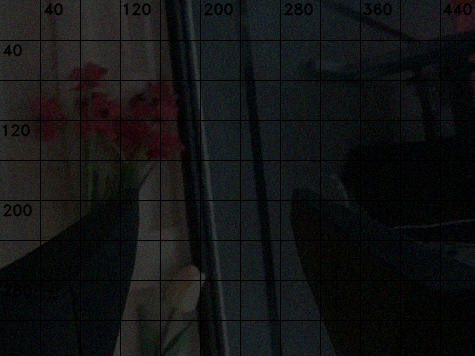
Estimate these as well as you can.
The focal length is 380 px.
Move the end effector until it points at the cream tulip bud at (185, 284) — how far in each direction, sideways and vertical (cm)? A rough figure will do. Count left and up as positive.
(+1, -21)
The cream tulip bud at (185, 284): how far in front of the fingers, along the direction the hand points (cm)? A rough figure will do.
21
